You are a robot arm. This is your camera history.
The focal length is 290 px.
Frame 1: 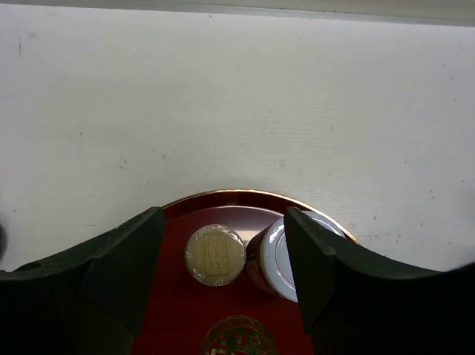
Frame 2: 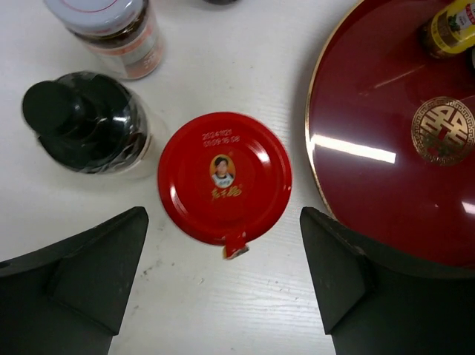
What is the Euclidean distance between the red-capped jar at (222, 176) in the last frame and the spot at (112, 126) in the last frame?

~2.6in

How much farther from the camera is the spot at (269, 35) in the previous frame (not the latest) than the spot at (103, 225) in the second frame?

9.9in

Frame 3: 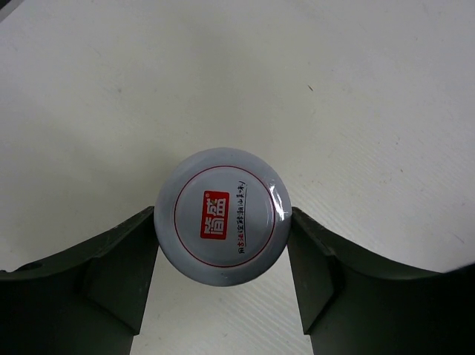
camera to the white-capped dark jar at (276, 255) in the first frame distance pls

~7.5in

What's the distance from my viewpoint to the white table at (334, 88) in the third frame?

~9.6in

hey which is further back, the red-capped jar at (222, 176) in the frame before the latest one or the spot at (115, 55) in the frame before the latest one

The spot at (115, 55) in the frame before the latest one

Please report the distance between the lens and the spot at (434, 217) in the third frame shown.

~9.5in

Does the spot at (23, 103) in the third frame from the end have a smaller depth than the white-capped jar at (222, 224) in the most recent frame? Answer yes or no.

No

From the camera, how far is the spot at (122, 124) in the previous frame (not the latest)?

~6.1in

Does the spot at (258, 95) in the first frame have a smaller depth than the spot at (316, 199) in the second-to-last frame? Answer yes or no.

No

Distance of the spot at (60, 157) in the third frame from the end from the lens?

~11.7in

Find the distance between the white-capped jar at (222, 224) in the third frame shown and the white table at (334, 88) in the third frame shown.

~7.0in

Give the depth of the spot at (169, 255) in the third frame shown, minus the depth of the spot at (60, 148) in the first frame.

-7.0in

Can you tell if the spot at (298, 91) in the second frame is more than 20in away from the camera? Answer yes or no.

No

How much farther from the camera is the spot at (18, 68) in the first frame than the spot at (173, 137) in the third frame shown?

4.0in

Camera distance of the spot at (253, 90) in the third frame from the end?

~13.4in

